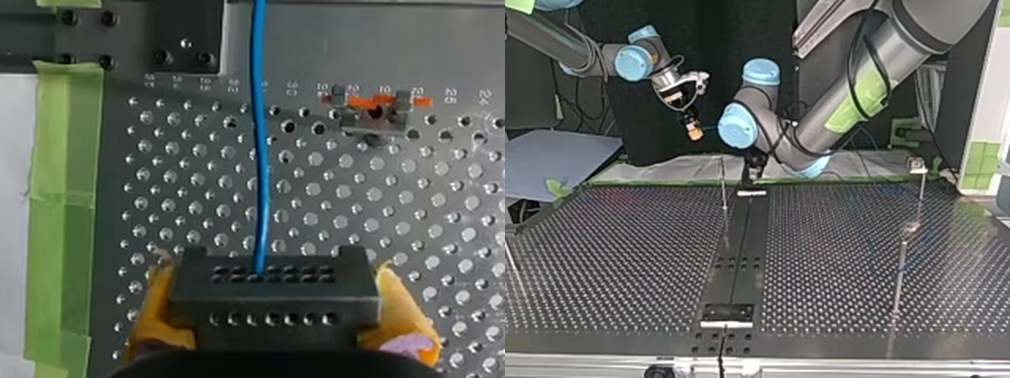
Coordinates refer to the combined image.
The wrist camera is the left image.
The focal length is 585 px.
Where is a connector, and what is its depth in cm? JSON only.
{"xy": [273, 297], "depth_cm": 11.5}
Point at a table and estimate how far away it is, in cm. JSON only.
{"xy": [482, 252], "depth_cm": 37.0}
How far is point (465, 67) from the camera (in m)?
0.36
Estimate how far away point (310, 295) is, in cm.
11.4
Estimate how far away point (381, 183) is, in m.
0.38
